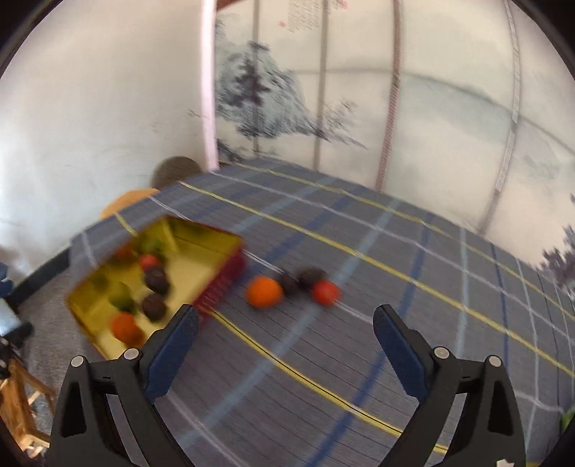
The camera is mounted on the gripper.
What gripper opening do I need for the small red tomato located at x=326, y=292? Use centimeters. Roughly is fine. 3 cm wide.
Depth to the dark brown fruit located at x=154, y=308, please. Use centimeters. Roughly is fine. Close to 23 cm.
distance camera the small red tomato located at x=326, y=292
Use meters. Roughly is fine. 0.26 m from the camera.
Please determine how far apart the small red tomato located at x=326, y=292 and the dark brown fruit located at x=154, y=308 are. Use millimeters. The distance is about 214 mm.
